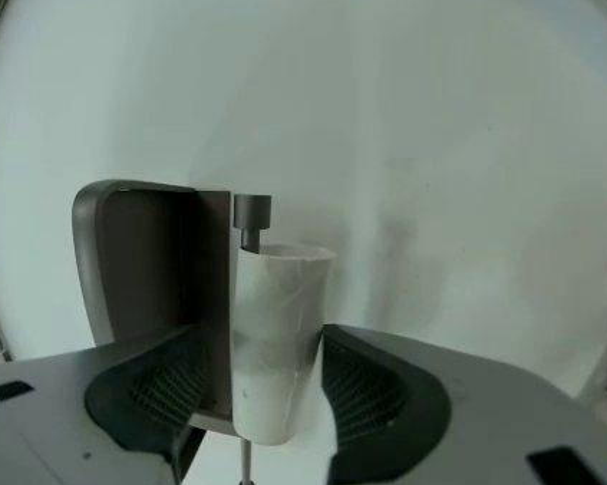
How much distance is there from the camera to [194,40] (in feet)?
0.406

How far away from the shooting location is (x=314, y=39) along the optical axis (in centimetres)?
12.5

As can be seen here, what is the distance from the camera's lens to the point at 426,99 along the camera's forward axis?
5.23 inches

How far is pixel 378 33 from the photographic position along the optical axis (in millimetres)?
122

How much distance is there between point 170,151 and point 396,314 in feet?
0.753

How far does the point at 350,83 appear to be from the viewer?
0.437 ft

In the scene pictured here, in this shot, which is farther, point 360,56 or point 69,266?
point 69,266

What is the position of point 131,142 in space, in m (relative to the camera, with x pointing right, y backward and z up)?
(-0.158, -0.147, 0.091)

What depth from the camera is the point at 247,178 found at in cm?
15.1

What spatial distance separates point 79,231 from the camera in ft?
0.219

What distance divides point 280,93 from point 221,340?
210 millimetres

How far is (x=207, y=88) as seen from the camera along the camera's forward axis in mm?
135

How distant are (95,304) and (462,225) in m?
0.238

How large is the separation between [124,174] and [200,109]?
101 millimetres

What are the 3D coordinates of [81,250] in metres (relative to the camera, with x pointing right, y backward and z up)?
(-0.102, -0.069, -0.007)

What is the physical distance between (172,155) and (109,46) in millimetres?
176

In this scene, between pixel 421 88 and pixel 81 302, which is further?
pixel 81 302

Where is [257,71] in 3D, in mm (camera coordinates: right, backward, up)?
(-30, -132, 130)

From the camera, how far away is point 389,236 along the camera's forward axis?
0.155 m

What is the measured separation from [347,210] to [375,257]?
4.0 cm
